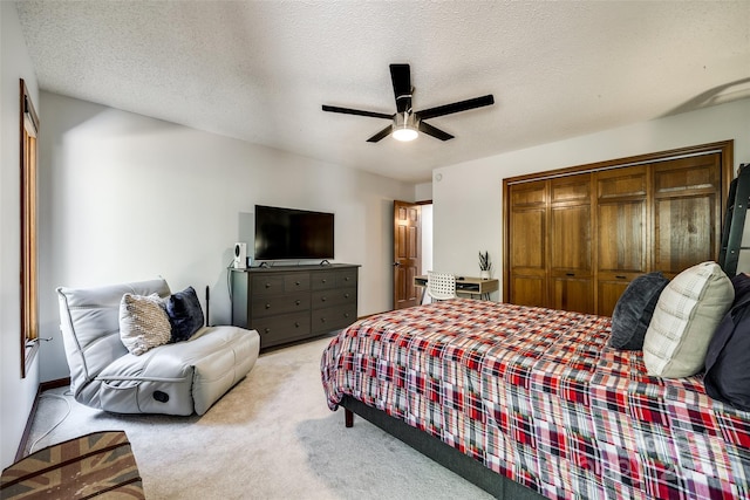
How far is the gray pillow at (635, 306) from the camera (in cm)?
154.7
